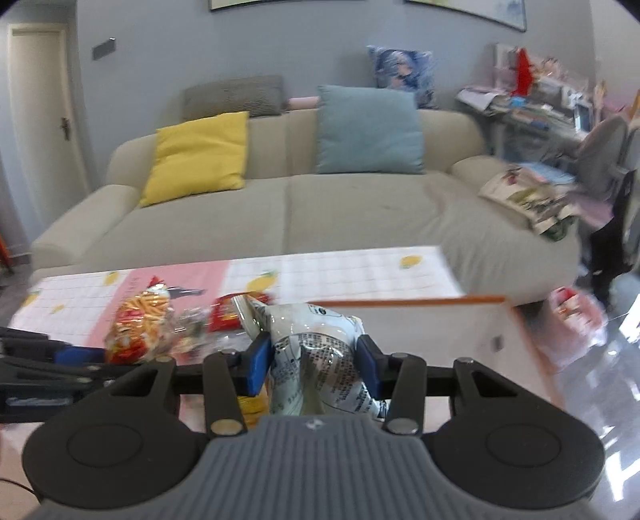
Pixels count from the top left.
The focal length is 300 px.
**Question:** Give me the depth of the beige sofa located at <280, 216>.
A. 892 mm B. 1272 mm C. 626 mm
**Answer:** A.

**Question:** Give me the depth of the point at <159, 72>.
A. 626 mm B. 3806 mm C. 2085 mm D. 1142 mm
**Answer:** D.

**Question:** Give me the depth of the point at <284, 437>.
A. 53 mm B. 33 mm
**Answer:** A.

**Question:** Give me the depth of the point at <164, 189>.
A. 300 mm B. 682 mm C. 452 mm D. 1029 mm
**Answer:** D.

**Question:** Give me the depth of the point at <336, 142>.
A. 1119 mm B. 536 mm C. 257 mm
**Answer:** A.

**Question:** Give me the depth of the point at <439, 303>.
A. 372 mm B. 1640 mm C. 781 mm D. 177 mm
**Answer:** A.

